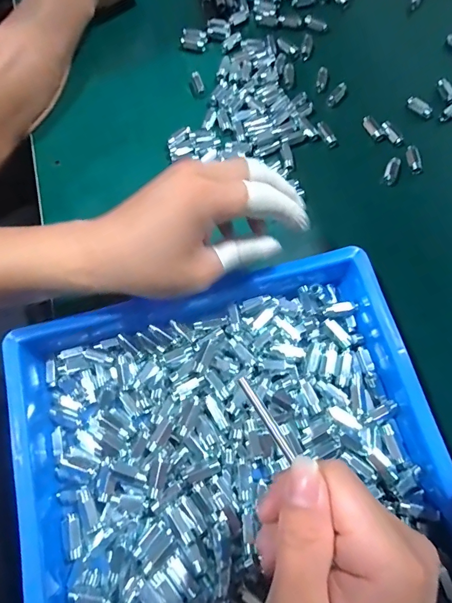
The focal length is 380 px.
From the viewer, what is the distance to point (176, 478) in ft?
0.910

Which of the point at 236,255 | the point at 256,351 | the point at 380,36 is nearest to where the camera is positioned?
the point at 236,255

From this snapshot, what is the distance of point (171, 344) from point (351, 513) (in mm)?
183

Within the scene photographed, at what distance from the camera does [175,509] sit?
0.272 metres

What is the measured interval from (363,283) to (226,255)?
126mm

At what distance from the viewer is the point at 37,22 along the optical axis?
0.391 metres

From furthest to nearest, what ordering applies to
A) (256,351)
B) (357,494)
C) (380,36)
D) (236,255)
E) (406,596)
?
(380,36)
(256,351)
(236,255)
(357,494)
(406,596)

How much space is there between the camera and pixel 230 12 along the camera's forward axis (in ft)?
1.528

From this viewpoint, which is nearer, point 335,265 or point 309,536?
point 309,536

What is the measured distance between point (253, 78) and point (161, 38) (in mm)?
137

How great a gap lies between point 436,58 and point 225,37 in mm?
244

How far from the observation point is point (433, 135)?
40.1 cm

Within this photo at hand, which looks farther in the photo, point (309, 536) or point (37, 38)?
point (37, 38)

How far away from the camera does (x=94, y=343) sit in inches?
12.59

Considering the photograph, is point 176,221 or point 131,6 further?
point 131,6

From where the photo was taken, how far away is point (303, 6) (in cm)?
47.0

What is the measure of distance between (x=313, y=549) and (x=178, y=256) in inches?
6.44

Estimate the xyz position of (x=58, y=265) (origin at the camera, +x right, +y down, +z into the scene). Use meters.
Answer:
(-0.103, -0.022, 0.236)

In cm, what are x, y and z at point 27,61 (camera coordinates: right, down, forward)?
(-20.0, -24.2, 38.6)

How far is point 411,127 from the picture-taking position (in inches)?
15.81

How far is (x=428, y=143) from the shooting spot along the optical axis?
398 mm

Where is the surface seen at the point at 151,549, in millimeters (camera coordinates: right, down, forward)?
(-51, 170, 263)

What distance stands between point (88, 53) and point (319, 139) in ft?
0.973
